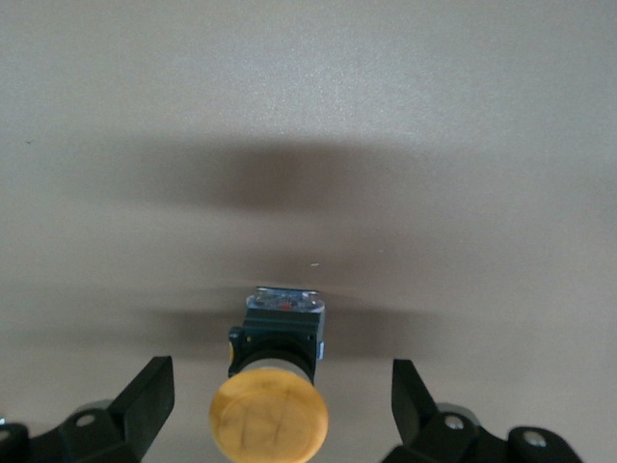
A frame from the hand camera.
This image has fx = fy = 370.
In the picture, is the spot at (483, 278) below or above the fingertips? above
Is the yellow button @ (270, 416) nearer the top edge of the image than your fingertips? no
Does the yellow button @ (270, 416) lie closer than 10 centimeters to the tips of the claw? yes
